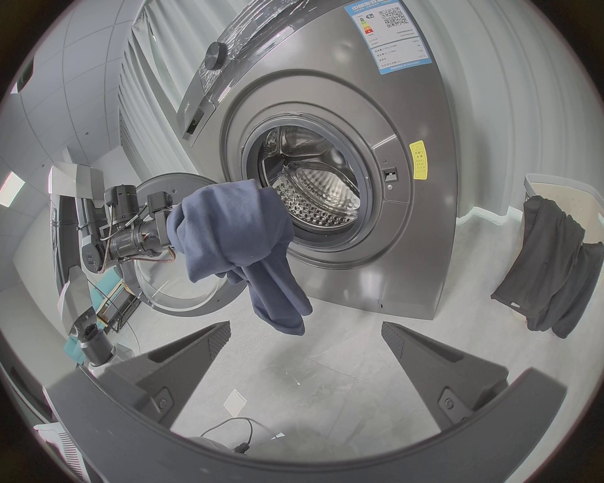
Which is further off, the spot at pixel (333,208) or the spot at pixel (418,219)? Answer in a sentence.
Of the spot at pixel (333,208) and the spot at pixel (418,219), the more remote from the camera is the spot at pixel (333,208).
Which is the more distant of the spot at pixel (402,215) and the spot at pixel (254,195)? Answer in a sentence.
Of the two, the spot at pixel (402,215) and the spot at pixel (254,195), the farther is the spot at pixel (402,215).
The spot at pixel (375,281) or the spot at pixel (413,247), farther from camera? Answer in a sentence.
Looking at the spot at pixel (375,281) and the spot at pixel (413,247), the one further back is the spot at pixel (375,281).
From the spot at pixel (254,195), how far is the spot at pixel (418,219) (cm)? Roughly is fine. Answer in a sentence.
The straight-line distance between the spot at pixel (254,195) and the spot at pixel (418,219) is 25 cm.
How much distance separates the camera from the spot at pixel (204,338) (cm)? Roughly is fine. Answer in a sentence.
The camera is separated from the spot at pixel (204,338) by 7 cm.
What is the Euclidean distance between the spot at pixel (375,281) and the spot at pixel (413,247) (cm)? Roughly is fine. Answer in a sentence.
The spot at pixel (375,281) and the spot at pixel (413,247) are 15 cm apart.
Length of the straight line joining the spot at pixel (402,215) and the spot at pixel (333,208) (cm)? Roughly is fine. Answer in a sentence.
The 3D distance between the spot at pixel (402,215) and the spot at pixel (333,208) comes to 41 cm.
